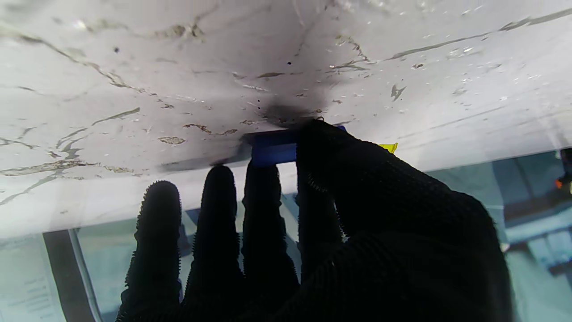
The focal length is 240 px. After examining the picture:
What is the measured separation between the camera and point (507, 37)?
6.7 centimetres

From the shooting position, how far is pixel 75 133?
0.251 feet

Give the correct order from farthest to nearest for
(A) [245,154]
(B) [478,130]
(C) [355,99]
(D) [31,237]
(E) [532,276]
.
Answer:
(E) [532,276], (D) [31,237], (B) [478,130], (A) [245,154], (C) [355,99]

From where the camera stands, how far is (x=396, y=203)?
0.060 metres

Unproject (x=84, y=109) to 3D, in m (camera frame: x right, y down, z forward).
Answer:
(-0.052, -0.014, 0.065)

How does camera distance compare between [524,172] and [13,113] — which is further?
[524,172]

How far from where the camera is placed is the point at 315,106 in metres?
0.088

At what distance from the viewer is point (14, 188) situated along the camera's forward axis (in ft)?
0.376

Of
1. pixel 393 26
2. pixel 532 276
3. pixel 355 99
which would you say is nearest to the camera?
pixel 393 26

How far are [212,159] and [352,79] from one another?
0.268 ft

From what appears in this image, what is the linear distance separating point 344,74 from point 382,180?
32 mm

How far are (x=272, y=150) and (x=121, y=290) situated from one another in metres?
0.454

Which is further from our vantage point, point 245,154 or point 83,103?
point 245,154

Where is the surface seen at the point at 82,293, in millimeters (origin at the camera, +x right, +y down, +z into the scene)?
(-316, 214, 389)

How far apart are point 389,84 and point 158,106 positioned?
0.073 meters

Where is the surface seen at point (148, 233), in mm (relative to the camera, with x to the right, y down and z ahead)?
(-60, 33, 113)

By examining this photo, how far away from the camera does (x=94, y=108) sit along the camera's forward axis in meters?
0.066

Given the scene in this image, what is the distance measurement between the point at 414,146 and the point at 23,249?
57.5 cm

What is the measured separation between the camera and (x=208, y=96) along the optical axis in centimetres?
6.9

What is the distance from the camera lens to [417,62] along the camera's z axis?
0.235 ft

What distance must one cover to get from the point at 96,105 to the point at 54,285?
491mm

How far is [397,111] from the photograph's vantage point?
0.107 meters
